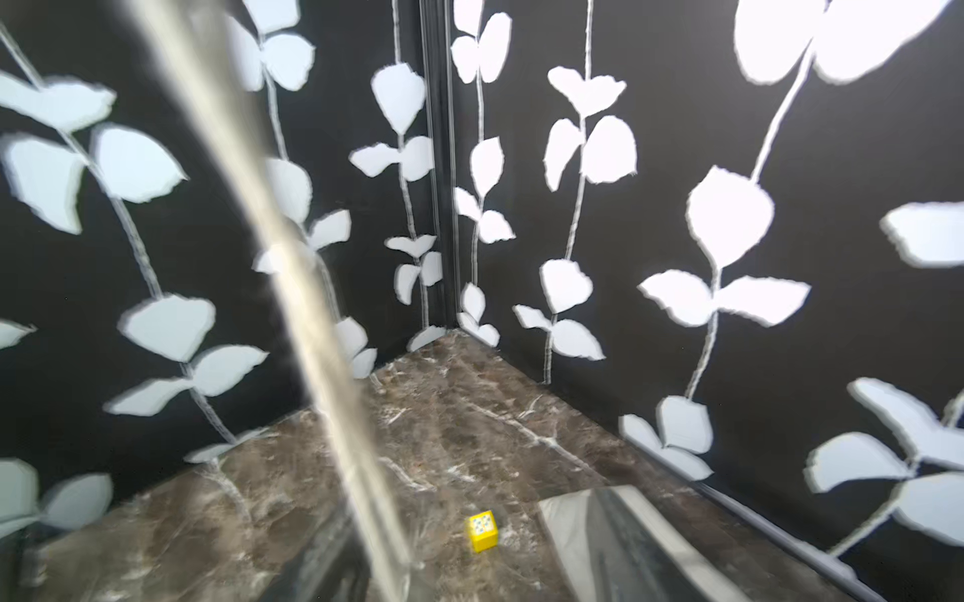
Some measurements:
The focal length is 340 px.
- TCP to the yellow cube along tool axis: 19.9 cm
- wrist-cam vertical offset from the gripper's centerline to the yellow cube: 33.6 cm down
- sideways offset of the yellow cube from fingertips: 0.6 cm to the right
